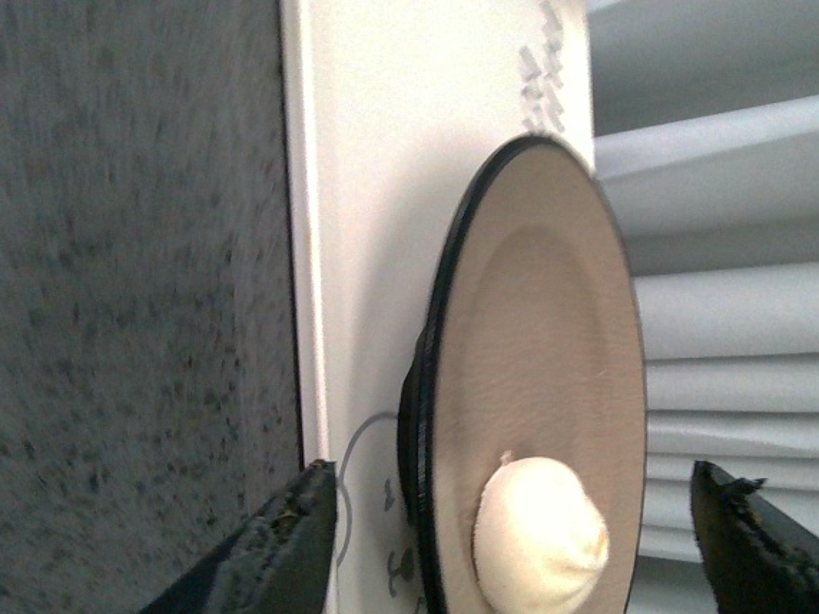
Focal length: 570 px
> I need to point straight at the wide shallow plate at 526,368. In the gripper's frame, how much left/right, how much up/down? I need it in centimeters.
It's 2.0 centimeters right and 5.9 centimeters down.
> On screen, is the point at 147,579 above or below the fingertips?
In the image, the point at 147,579 is below the fingertips.
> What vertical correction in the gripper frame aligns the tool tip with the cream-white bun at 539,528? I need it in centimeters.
It's 7.6 centimeters down.
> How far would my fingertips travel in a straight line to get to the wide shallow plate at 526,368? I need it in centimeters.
That's about 14.6 centimeters.
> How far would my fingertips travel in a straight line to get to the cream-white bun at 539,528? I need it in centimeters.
That's about 9.7 centimeters.
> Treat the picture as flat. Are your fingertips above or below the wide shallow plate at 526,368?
The fingertips appear below the wide shallow plate at 526,368 in the picture.
